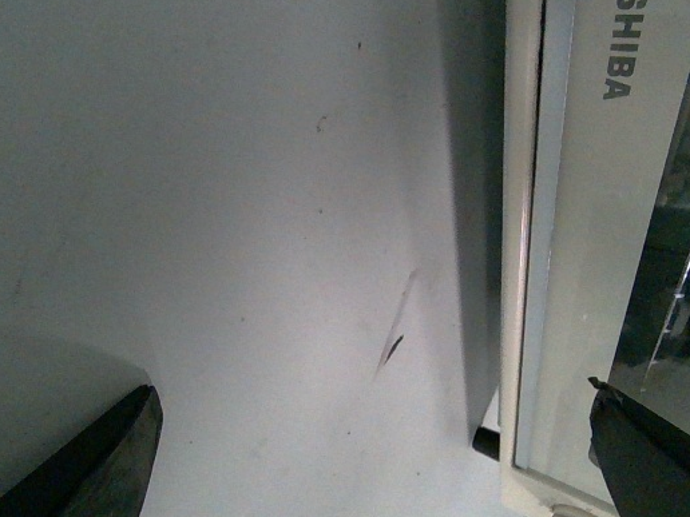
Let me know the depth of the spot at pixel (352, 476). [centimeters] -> Approx. 19.1 cm.
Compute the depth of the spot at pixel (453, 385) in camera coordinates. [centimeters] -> Approx. 28.1 cm.
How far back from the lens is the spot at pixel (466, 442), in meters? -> Approx. 0.341 m.
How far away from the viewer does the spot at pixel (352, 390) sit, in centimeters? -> Approx. 17.2 cm.
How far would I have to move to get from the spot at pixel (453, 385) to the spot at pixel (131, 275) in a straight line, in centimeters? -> Approx. 22.4 cm.
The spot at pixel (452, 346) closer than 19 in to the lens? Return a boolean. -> True
